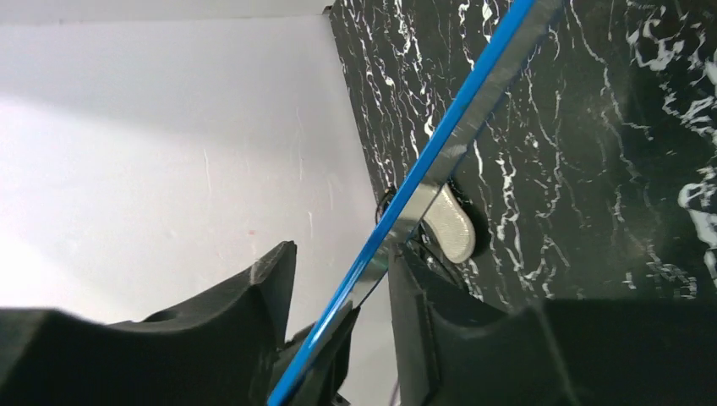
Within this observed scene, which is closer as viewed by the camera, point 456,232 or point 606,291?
point 606,291

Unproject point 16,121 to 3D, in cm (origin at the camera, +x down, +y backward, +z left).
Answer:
(-14.7, -62.5, 59.1)

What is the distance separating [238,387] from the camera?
7.9cm

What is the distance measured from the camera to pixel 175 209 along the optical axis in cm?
70.6

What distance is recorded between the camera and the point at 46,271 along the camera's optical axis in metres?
0.62

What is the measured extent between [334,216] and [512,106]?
48.3cm

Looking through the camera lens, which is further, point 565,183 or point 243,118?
point 243,118

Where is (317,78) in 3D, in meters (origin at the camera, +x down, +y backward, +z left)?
(-0.295, -0.839, 0.096)

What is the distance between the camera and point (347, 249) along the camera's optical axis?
2.708ft

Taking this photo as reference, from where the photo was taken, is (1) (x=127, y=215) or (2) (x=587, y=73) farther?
(1) (x=127, y=215)

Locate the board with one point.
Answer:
(440, 144)

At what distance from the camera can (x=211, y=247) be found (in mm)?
723

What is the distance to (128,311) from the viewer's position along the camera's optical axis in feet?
2.17

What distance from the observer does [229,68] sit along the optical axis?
770mm

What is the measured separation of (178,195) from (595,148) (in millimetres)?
684

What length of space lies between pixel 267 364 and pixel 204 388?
44mm

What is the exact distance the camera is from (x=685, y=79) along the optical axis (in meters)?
0.27

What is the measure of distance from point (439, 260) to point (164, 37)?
27.11 inches
